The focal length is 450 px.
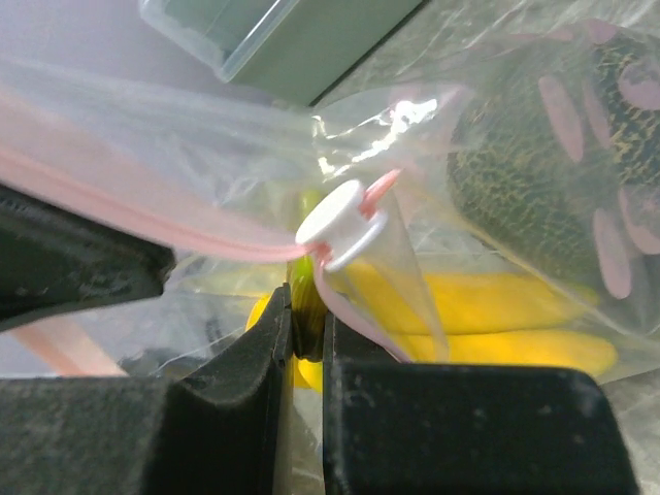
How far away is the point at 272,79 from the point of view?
0.497 meters

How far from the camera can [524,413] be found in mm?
32

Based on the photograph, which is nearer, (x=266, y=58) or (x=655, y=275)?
(x=655, y=275)

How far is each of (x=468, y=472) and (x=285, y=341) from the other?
2.95 inches

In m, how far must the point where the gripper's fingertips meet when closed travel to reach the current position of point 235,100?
0.545

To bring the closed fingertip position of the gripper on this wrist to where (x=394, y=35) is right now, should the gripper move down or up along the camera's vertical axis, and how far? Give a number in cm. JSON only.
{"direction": "up", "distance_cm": 24.1}

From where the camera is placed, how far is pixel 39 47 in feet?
1.659

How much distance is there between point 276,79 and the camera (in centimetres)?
49.8

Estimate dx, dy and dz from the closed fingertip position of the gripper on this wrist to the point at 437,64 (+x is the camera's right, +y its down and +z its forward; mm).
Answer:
(101, -183, 250)

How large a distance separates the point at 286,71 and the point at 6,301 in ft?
1.428

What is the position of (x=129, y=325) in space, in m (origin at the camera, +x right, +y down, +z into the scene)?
(-0.312, 0.121, 0.698)

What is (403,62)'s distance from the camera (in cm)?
44.5

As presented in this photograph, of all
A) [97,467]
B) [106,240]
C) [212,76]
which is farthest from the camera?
[212,76]

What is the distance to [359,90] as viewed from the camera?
490mm

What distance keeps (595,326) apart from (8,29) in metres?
0.618

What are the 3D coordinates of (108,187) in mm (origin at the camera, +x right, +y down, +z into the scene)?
(-51, -14, 104)

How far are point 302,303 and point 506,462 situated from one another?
0.320 ft

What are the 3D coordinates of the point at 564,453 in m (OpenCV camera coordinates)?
(0.016, 0.014, 0.030)

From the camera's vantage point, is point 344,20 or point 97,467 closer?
point 97,467

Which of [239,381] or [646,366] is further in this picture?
[646,366]

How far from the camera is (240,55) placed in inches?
18.25

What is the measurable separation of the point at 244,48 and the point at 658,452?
462mm

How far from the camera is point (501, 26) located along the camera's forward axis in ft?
1.193

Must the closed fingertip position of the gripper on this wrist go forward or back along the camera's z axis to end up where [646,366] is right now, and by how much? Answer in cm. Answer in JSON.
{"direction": "forward", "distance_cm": 8.2}

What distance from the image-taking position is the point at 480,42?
1.225 ft

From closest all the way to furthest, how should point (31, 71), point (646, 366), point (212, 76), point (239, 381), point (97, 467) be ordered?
point (97, 467), point (239, 381), point (646, 366), point (31, 71), point (212, 76)
